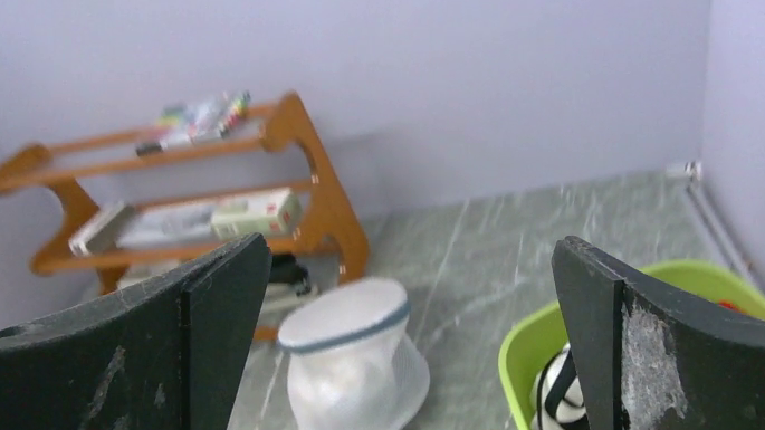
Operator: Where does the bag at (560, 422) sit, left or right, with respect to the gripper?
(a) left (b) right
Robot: (b) right
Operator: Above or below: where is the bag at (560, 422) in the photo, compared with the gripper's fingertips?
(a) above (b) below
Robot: (b) below
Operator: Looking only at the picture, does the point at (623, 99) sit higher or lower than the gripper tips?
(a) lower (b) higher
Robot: (b) higher
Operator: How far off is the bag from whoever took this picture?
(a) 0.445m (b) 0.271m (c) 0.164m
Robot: (a) 0.445m
